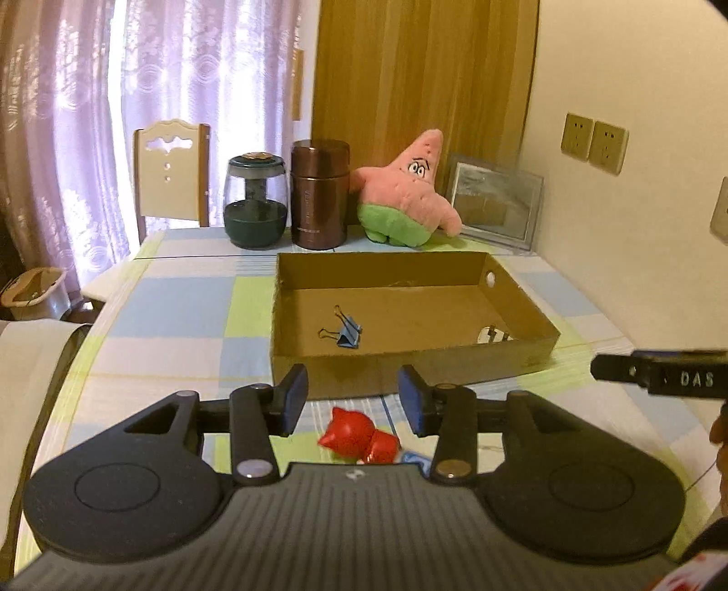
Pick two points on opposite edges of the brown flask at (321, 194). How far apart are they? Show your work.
True size ≈ 10.2 cm
Endpoints: (291, 194), (347, 194)
Size in the image = 347 − 291 = 56 px
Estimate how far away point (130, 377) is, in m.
0.320
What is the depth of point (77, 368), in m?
0.309
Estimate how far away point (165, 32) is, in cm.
95.5
